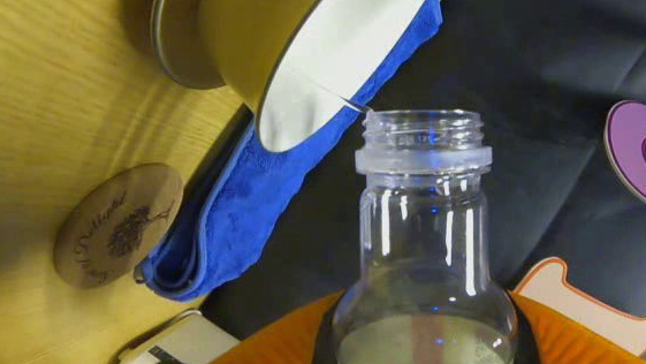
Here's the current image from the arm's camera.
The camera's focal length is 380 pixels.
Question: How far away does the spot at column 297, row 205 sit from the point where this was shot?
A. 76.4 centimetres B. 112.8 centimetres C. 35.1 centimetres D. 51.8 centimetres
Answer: D. 51.8 centimetres

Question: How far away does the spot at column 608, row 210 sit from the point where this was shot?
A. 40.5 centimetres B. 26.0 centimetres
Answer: A. 40.5 centimetres

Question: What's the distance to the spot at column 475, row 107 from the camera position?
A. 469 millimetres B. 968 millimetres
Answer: A. 469 millimetres

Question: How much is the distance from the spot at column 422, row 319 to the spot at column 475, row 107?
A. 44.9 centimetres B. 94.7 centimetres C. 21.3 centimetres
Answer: A. 44.9 centimetres

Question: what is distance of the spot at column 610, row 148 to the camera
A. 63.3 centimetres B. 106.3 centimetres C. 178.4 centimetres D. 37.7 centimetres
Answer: D. 37.7 centimetres

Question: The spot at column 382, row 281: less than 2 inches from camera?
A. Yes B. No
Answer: B. No

